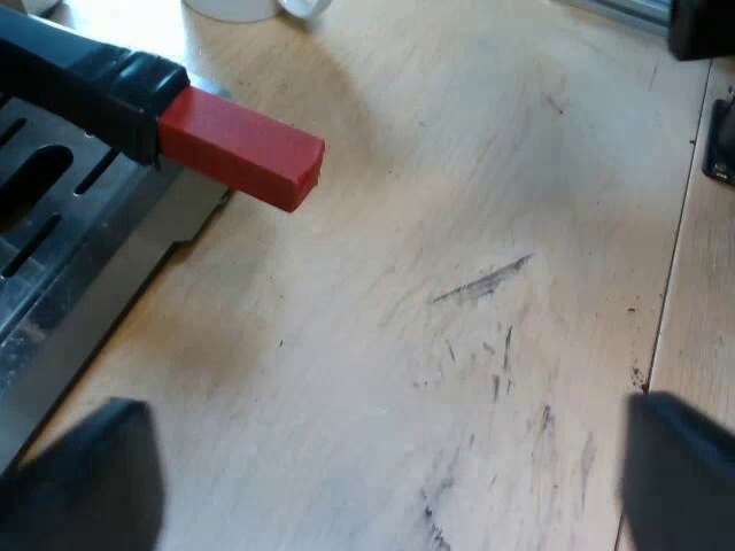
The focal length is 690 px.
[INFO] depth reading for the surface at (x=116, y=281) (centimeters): 30
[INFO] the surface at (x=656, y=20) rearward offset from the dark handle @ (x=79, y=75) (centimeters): 32
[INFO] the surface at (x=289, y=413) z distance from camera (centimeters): 32
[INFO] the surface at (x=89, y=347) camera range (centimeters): 30
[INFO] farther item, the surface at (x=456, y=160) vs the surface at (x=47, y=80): surface at (x=456, y=160)
